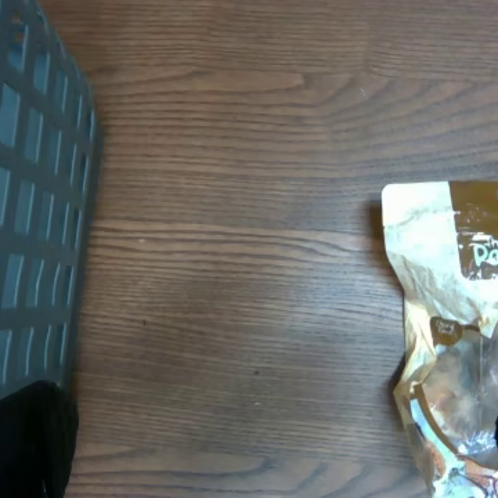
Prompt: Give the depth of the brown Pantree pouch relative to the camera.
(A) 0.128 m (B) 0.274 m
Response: (B) 0.274 m

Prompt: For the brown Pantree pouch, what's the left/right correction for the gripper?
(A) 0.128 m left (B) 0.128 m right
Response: (B) 0.128 m right

